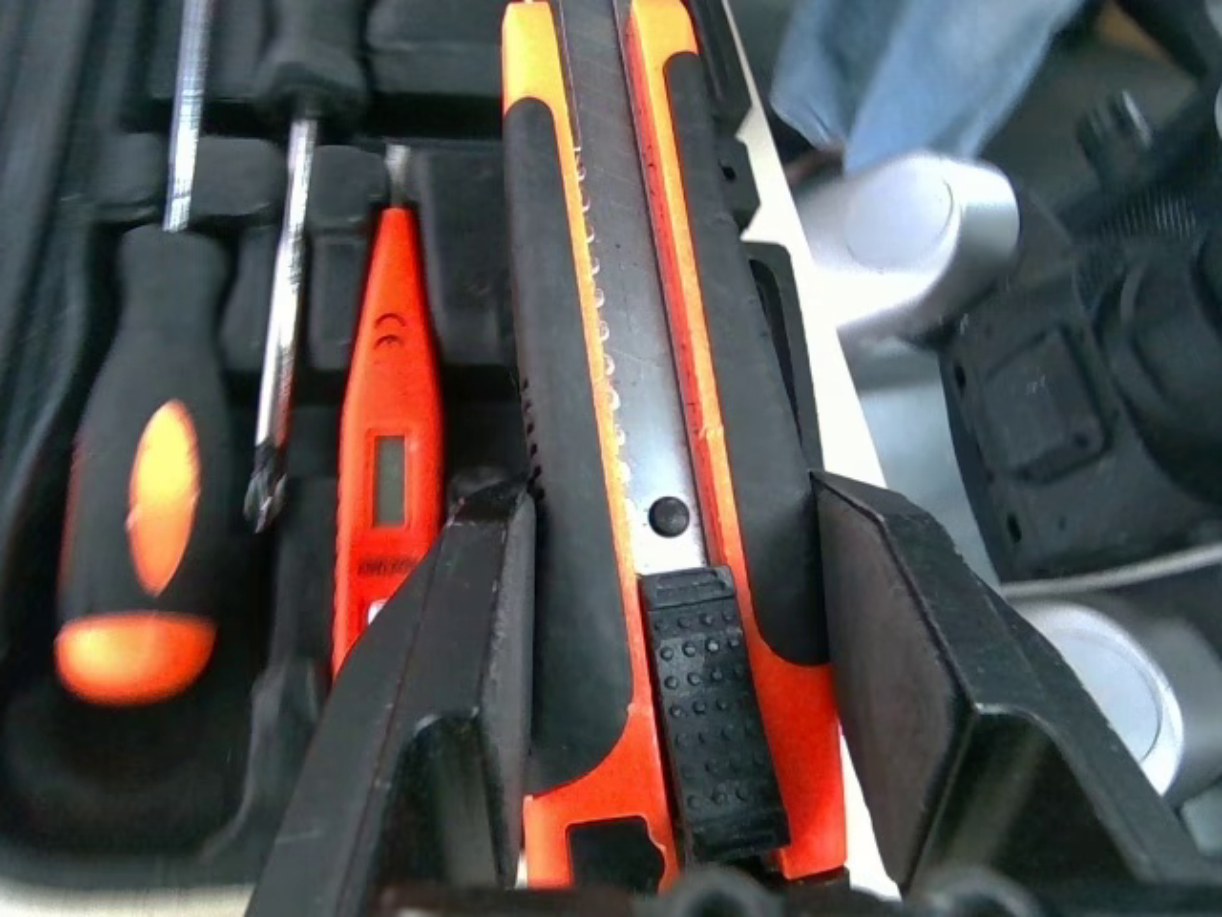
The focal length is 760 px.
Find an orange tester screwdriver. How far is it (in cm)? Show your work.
Location: (392, 402)
Opposite edges: (344, 408), (440, 411)
Span in pixels = sqrt((440 - 344)**2 + (411 - 408)**2) = 96 px
True span ~ 1.7 cm
Depth = focal length * true span / span in pixels = 760 * 1.7 / 96 = 13.5 cm
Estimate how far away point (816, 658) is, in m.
0.095
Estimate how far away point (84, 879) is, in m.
0.100
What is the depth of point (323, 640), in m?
0.120
